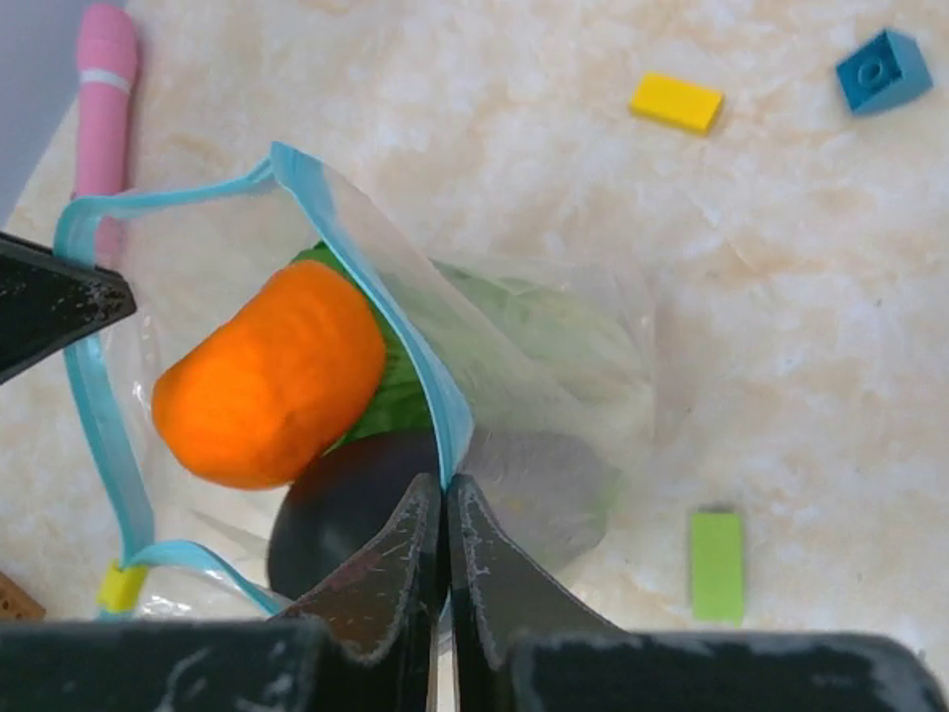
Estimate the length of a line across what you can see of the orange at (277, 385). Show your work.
Physical size ≈ 4.9 cm
Edges: (224, 326), (330, 444)
Apparent size = √((330 − 224)² + (444 − 326)²) = 159 px
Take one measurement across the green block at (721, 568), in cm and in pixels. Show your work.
Physical size ≈ 2.6 cm
Edges: (691, 568), (743, 568)
Apparent size = 743 − 691 = 52 px
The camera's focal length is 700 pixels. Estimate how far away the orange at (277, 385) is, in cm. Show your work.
Distance = focal length × physical size / apparent size = 700 × 4.9 / 159 = 21.6 cm
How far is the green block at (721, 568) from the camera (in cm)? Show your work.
Distance = focal length × physical size / apparent size = 700 × 2.6 / 52 = 35.0 cm
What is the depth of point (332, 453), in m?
0.223
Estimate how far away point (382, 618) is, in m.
0.074
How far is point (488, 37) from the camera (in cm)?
47.6
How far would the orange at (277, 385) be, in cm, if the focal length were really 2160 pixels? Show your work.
Distance = focal length × physical size / apparent size = 2160 × 4.9 / 159 = 66.6 cm
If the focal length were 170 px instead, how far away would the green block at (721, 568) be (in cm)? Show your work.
Distance = focal length × physical size / apparent size = 170 × 2.6 / 52 = 8.5 cm
